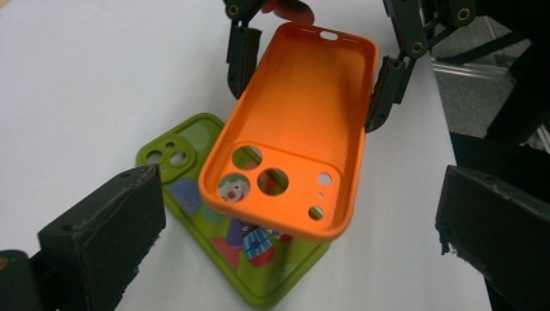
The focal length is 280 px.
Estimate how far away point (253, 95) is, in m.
0.178
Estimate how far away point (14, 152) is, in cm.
22.5
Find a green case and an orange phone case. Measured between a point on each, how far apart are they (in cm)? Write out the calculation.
Green case: at (263, 259), depth ≈ 18.3 cm
Orange phone case: at (296, 121), depth ≈ 17.1 cm
Offset in the image plane ≈ 9.1 cm
Depth offset = 18.3 - 17.1 = 1.2 cm
Straight-line distance = √(offset in the image plane² + depth offset²) = √(9.1² + 1.2²) = 9.2 cm
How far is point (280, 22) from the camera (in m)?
0.339
